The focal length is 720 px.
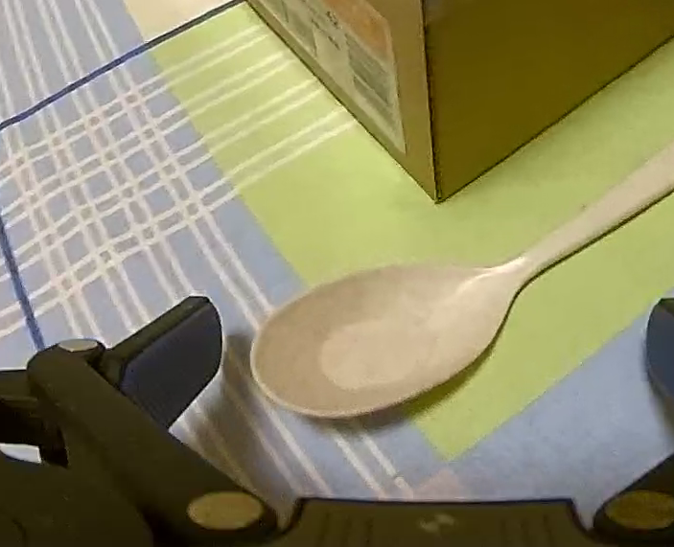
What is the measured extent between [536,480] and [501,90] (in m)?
0.090

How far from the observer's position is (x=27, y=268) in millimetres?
194

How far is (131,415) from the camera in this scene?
0.086 metres

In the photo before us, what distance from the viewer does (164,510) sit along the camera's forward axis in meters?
0.069

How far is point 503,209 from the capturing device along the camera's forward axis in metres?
0.178

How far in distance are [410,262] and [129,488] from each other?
11.2 centimetres

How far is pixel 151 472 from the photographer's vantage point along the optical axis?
0.075m

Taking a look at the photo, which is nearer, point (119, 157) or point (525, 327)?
point (525, 327)

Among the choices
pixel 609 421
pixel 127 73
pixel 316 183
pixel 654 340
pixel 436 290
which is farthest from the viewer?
pixel 127 73

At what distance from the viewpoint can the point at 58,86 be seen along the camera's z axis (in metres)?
0.226

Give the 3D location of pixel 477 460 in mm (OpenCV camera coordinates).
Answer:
(29, 41, 150)

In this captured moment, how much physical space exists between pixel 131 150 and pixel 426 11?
0.370 ft

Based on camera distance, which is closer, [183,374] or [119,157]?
[183,374]

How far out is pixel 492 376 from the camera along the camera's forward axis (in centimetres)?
15.8

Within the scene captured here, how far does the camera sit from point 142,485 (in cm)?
7.3

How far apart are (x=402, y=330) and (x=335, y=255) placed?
2.7cm

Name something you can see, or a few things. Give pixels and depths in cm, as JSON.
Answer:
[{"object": "beige spoon", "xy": [392, 338], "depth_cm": 16.6}]

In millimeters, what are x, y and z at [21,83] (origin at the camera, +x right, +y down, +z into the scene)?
(-113, -62, 231)
